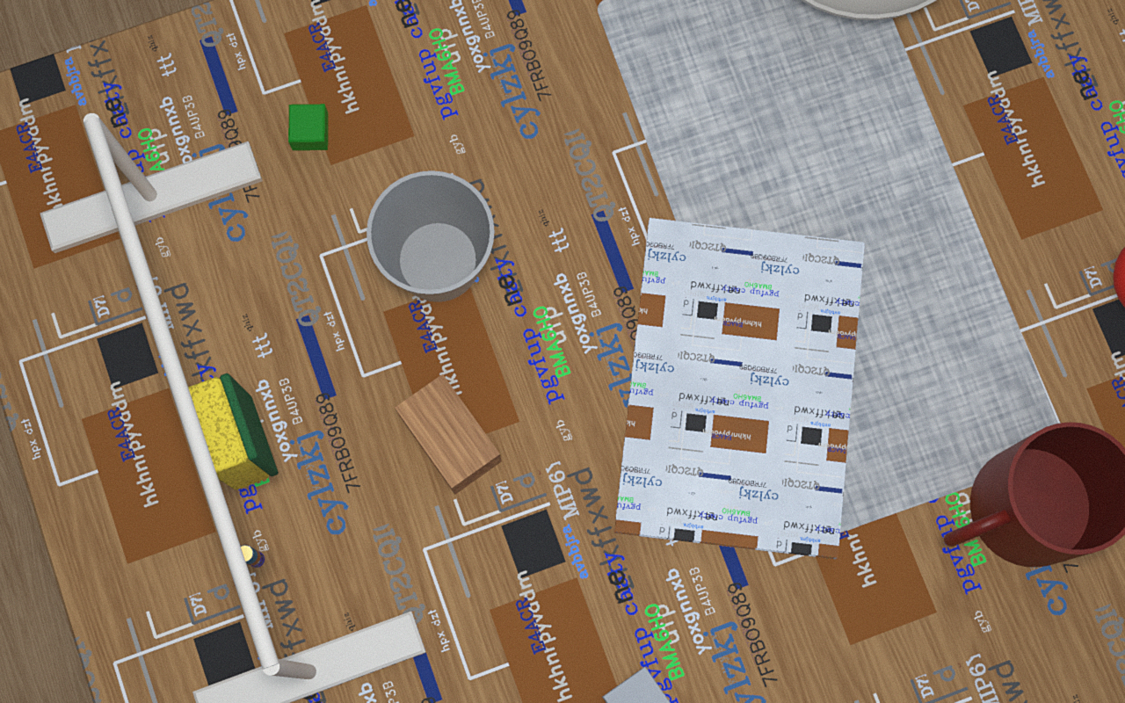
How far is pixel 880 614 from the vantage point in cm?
121.9

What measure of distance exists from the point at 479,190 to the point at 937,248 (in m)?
0.340

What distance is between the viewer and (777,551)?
1226mm

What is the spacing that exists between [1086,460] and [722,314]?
0.273 m

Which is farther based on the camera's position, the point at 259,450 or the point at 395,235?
the point at 395,235

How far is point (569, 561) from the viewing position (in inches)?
48.24

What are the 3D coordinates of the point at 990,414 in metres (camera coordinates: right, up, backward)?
(0.308, -0.045, -1.247)

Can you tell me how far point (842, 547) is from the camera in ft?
4.029

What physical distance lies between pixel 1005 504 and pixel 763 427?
18.1 cm

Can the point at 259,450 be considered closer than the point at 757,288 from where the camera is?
Yes

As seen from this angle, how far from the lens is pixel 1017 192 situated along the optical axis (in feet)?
4.203

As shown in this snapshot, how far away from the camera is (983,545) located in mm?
1229

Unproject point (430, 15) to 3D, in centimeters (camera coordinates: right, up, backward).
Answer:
(-10.0, 25.4, -130.8)

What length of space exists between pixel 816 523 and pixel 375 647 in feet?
1.050

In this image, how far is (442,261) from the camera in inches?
49.80

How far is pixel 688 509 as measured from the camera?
122.1cm
